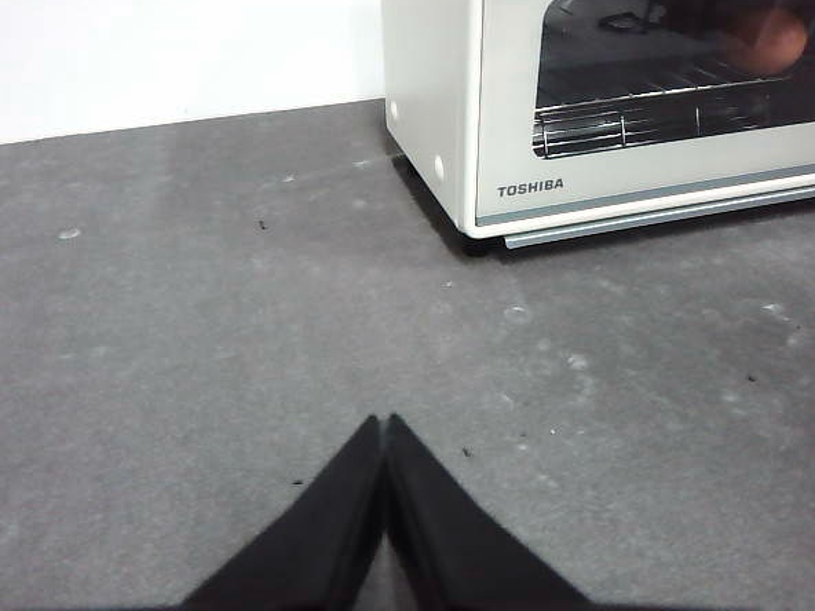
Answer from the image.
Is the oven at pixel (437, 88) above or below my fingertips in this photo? above
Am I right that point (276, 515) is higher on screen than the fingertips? no
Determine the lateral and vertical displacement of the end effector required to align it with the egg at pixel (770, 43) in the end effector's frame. right 22.0 centimeters / up 7.3 centimeters
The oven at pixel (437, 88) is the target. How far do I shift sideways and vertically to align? right 3.0 centimeters / up 4.8 centimeters
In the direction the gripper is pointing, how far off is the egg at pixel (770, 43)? 28.0 centimeters
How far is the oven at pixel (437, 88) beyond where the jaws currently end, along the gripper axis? 29.0 centimeters
